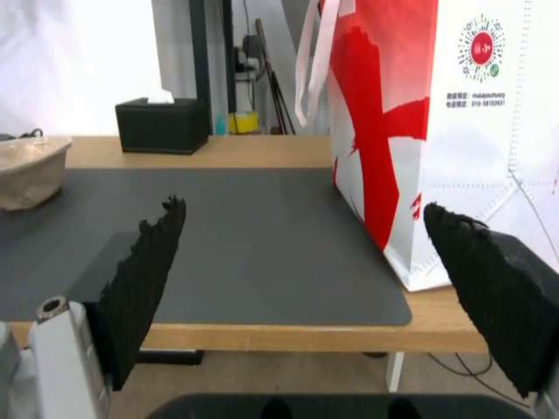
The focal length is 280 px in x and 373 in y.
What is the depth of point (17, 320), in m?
0.305
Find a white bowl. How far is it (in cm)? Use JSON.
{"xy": [34, 160], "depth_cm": 44.6}
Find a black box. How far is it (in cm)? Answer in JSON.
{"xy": [175, 128], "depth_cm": 71.5}
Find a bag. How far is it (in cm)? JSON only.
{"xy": [443, 88], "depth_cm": 26.8}
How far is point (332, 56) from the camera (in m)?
0.362
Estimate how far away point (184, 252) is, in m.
0.398
